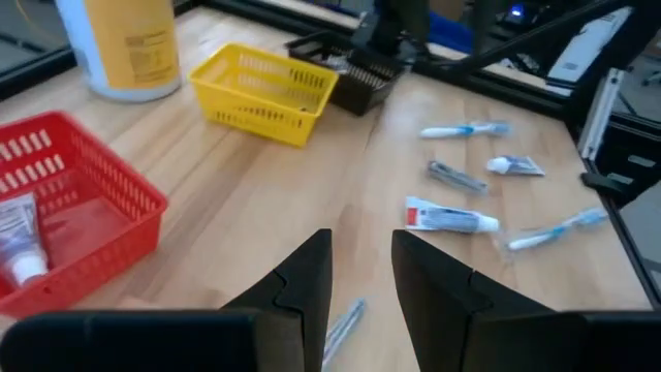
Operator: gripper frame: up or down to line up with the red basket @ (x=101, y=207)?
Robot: down
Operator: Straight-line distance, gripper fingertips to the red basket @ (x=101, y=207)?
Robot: 27.6 cm
